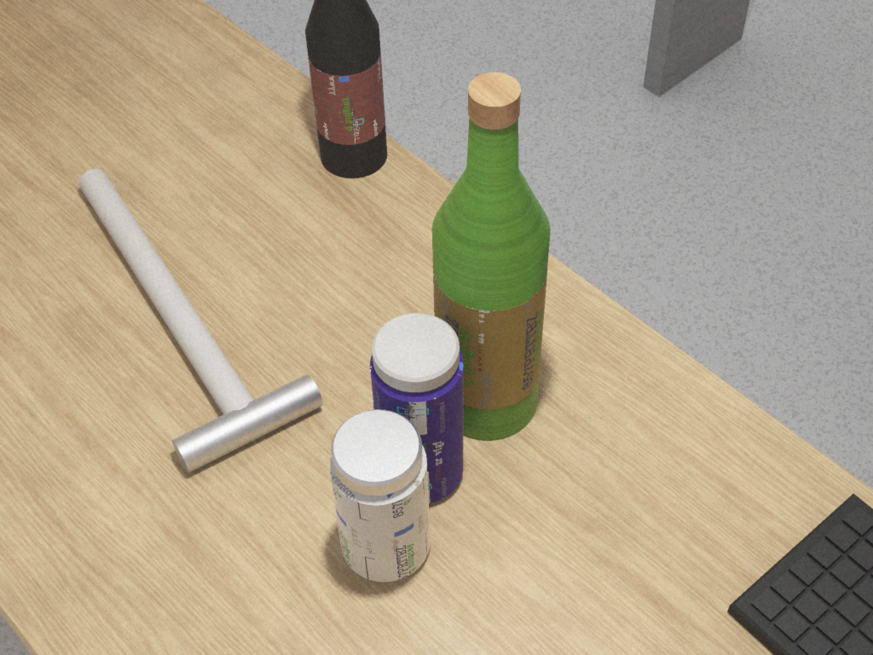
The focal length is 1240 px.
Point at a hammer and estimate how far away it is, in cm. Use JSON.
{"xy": [197, 344], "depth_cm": 94.3}
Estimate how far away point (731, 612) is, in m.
0.817
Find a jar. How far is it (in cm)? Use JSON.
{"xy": [380, 495], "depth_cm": 75.4}
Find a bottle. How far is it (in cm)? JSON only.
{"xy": [494, 267], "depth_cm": 76.7}
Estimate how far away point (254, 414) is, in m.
0.901
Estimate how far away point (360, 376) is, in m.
0.953
